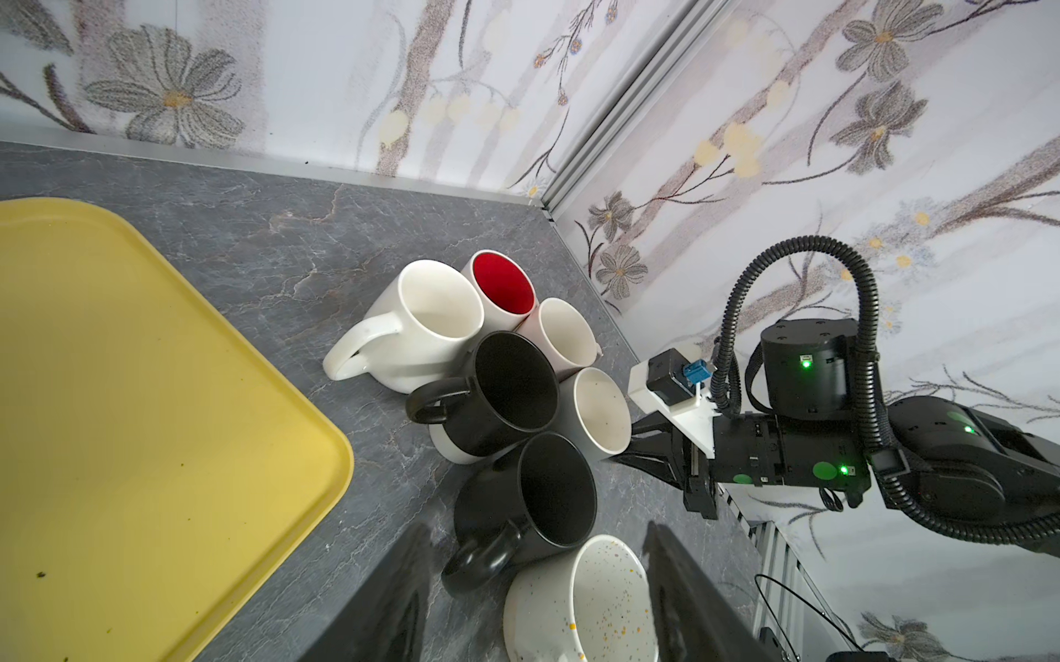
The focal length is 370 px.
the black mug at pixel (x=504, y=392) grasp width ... 70mm
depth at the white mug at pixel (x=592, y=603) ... 316mm
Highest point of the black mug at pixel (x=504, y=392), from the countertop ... 102mm
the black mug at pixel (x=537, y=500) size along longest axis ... 122mm
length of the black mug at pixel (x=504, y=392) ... 124mm
